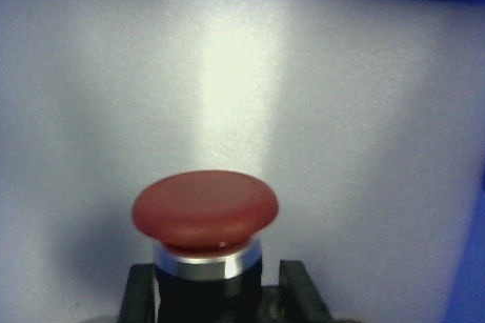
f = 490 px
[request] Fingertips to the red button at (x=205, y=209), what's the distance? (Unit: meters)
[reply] About 0.047 meters
